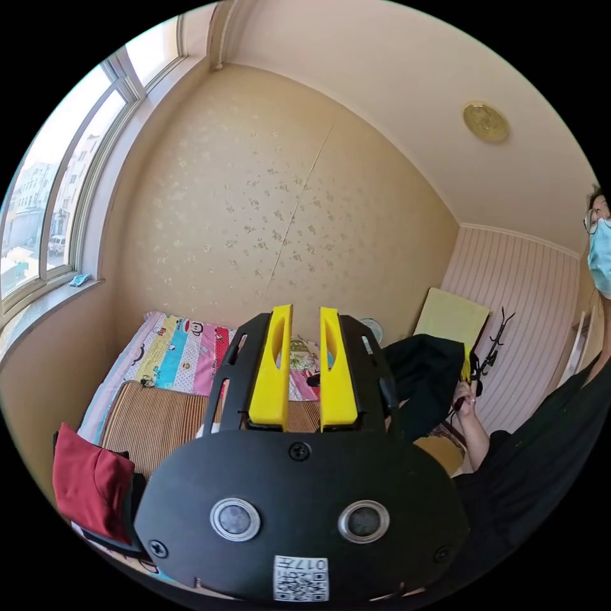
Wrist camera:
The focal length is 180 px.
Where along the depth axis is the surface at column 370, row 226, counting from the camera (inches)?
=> around 70.8 in
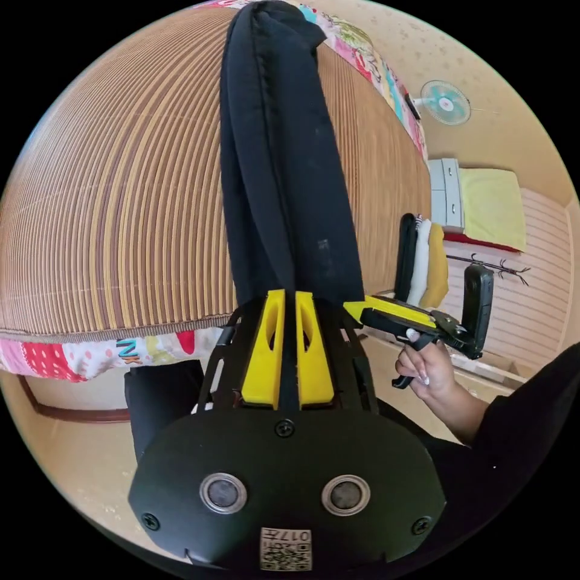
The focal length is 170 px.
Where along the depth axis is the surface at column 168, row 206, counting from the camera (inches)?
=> around 6.4 in
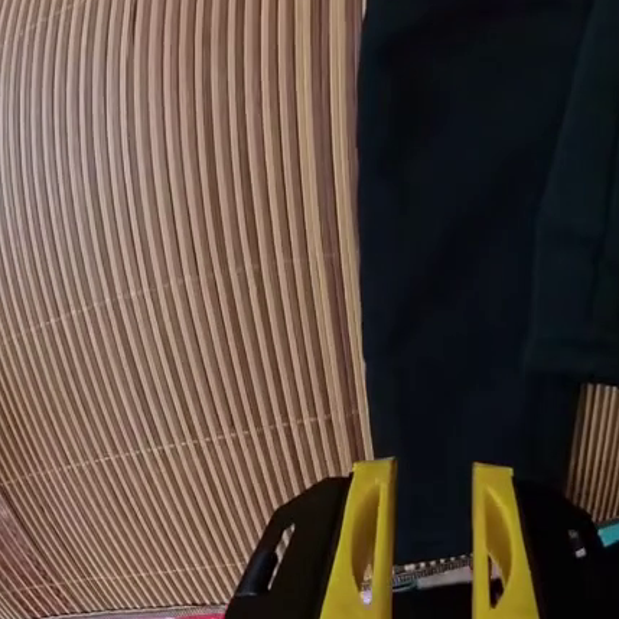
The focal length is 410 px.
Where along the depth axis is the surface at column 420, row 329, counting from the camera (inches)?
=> around 10.6 in
